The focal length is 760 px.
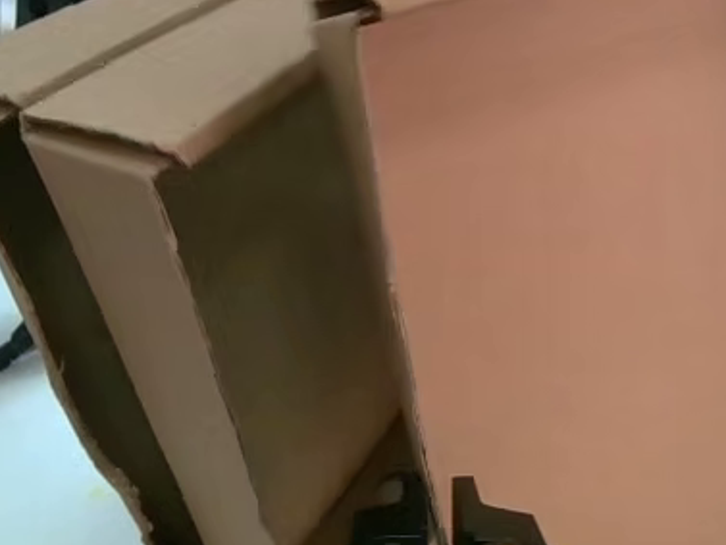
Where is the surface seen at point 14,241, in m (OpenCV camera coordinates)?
(-0.094, -0.008, 0.205)

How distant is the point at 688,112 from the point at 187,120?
0.13 metres

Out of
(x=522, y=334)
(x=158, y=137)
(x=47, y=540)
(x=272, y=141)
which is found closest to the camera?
(x=158, y=137)

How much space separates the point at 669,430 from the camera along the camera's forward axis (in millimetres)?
225

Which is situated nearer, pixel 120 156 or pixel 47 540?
pixel 120 156

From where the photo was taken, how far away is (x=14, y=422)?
43.9 centimetres

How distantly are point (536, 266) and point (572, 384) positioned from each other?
0.122 ft

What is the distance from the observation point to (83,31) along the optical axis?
21.7 cm

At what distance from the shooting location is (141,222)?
16.4 cm

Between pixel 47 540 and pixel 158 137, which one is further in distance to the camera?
pixel 47 540

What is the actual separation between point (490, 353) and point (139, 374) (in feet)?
0.33

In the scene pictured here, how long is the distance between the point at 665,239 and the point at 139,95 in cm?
14.3

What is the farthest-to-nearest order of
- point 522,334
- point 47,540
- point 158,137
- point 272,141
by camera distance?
point 47,540, point 522,334, point 272,141, point 158,137

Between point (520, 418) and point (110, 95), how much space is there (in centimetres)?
13.5

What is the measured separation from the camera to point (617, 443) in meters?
0.22

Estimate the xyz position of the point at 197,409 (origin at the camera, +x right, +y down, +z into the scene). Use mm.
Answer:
(-44, 36, 207)

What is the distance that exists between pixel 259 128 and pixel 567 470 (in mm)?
131

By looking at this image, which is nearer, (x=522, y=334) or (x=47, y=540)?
(x=522, y=334)

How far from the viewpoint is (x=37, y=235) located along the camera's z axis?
0.682 ft

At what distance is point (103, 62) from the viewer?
0.20 metres

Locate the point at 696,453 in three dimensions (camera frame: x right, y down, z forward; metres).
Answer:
(0.102, 0.055, 0.230)

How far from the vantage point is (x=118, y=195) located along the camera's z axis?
0.16 meters

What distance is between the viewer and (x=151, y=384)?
22.0 centimetres
